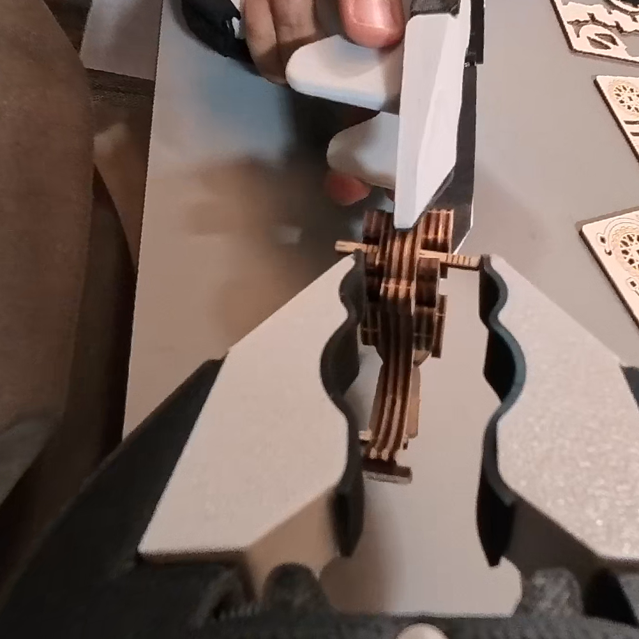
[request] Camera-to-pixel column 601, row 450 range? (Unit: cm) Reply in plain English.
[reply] Looks like 6.9 centimeters.
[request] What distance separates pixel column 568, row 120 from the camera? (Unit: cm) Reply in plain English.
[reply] The camera is 28.3 centimeters from pixel column 568, row 120.
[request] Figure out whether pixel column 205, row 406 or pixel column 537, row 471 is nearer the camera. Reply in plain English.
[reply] Closer: pixel column 537, row 471
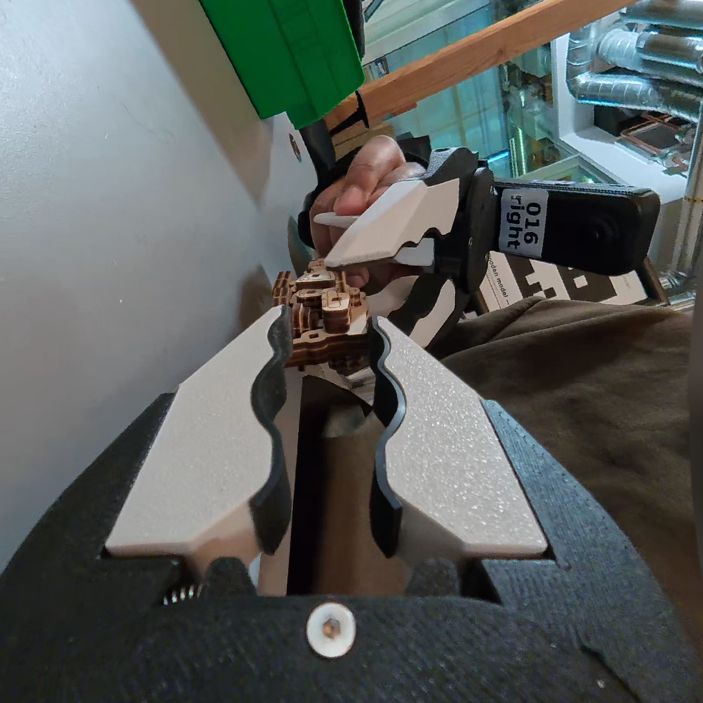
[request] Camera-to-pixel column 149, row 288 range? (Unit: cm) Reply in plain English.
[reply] Looks like 15.7 centimeters.
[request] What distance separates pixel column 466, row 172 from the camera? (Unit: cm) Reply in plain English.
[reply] The camera is 21.3 centimeters from pixel column 466, row 172.
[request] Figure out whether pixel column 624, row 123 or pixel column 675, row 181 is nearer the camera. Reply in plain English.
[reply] Closer: pixel column 675, row 181
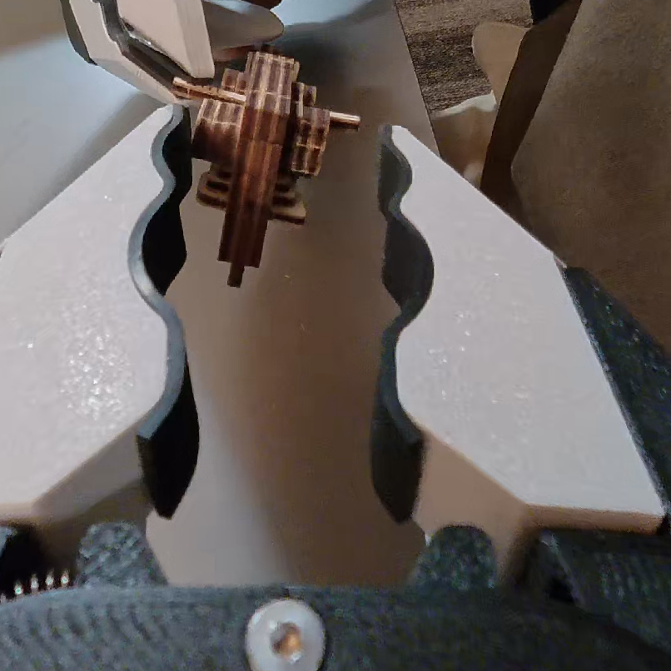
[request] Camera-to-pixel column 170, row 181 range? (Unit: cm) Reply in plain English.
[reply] Looks like 10.5 centimeters.
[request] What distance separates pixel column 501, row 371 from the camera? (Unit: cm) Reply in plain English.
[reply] The camera is 8.1 centimeters from pixel column 501, row 371.
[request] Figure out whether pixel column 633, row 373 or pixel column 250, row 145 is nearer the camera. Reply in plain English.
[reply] Closer: pixel column 633, row 373
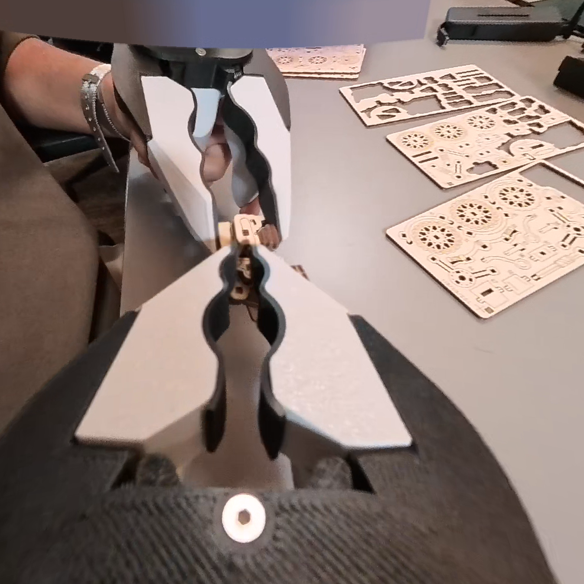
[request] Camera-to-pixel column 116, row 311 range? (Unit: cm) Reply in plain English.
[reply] Looks like 24.9 centimeters.
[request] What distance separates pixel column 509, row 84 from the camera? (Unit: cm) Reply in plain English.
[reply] The camera is 41.5 centimeters from pixel column 509, row 84.
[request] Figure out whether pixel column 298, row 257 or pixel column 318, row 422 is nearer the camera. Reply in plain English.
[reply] Closer: pixel column 318, row 422
